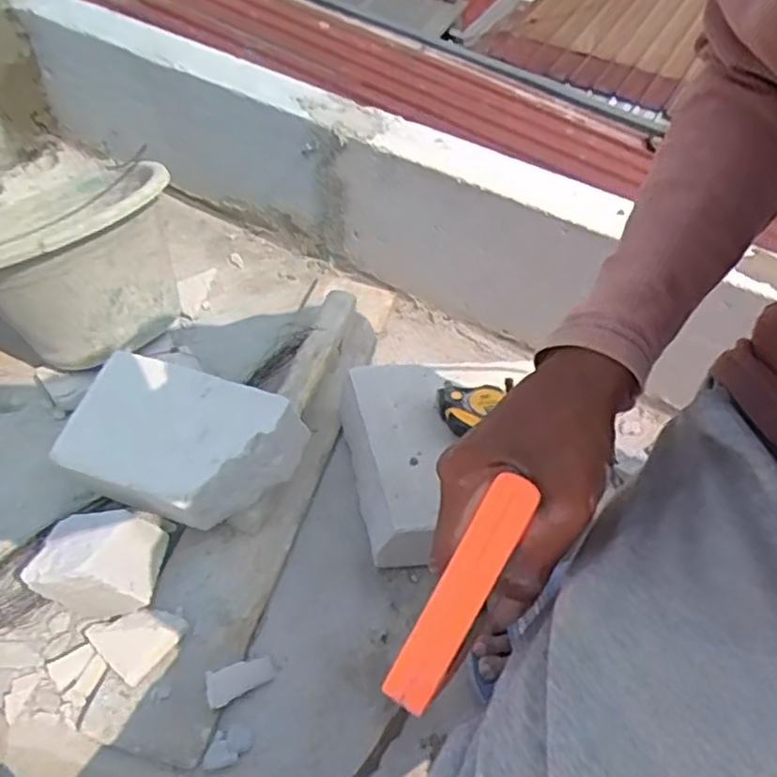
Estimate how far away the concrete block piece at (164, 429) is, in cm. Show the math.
Endpoints: (78, 403), (288, 479)
Physical size ≈ 20.6 cm
Apparent size = √((288 - 78)² + (479 - 403)²) = 223 px
Focal length ≈ 690 px
Depth = focal length · physical size / apparent size = 690 · 20.6 / 223 = 63.7 cm
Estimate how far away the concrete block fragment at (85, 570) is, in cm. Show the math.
Endpoints: (23, 568), (161, 567)
Physical size ≈ 12.1 cm
Apparent size = √((161 - 23)² + (568 - 567)²) = 138 px
Depth = focal length · physical size / apparent size = 690 · 12.1 / 138 = 60.5 cm
